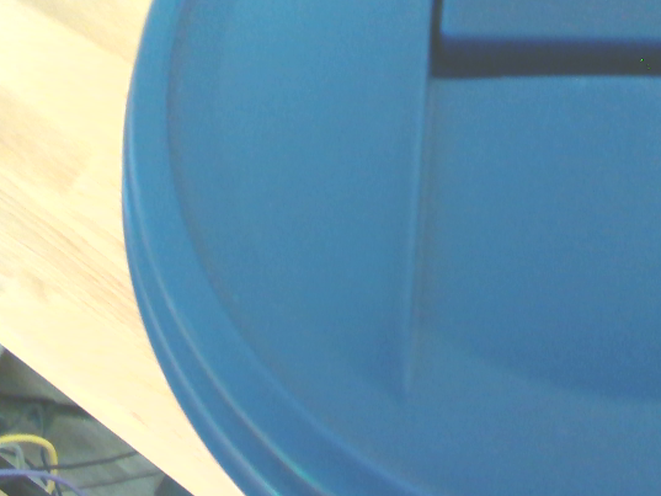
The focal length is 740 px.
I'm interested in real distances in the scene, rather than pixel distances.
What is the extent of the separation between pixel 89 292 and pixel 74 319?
0.062ft

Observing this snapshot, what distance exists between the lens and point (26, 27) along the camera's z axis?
0.527 meters

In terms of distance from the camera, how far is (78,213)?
491mm

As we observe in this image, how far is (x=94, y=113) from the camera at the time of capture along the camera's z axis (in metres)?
0.502

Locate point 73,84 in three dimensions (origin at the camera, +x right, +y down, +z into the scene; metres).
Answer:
(-0.172, -0.110, 0.510)

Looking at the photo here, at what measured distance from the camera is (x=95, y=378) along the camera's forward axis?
0.459 metres

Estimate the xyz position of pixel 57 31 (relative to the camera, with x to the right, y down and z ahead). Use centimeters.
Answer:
(-18.7, -14.8, 52.1)

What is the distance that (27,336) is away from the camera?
1.556ft

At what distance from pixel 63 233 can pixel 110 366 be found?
0.095 metres

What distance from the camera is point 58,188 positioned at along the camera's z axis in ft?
1.633

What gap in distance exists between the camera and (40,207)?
0.498 meters

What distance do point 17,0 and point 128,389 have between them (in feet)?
0.939

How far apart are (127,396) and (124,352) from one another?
0.027 meters

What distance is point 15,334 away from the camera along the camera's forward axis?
1.572ft

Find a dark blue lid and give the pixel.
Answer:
(467, 252)
